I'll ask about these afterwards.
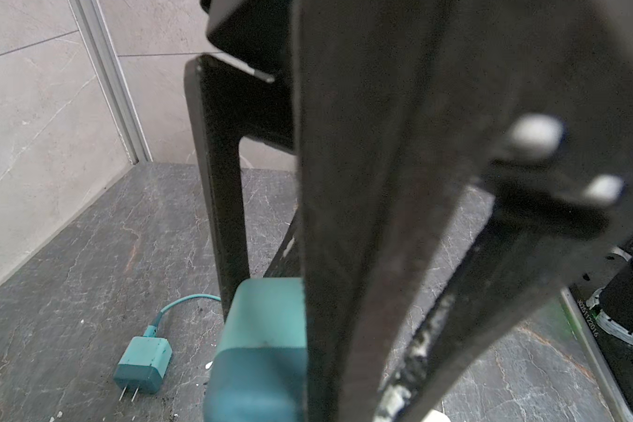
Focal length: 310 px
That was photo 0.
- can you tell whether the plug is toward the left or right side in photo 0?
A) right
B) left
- B) left
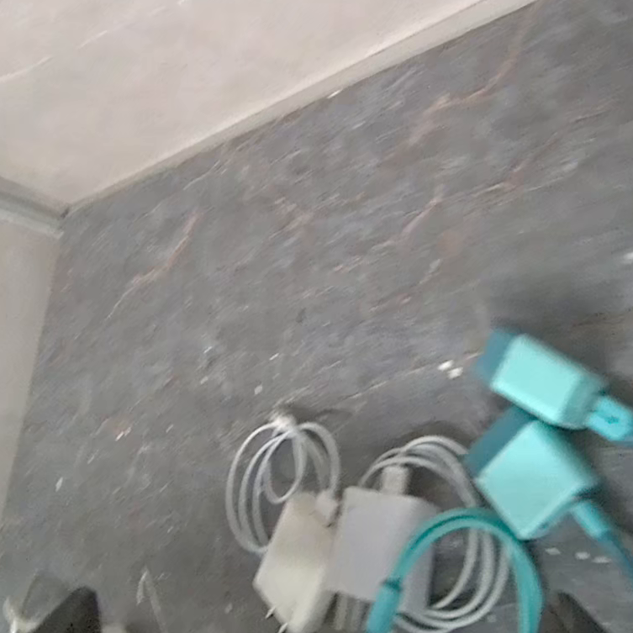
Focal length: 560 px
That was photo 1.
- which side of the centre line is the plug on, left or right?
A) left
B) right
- B) right
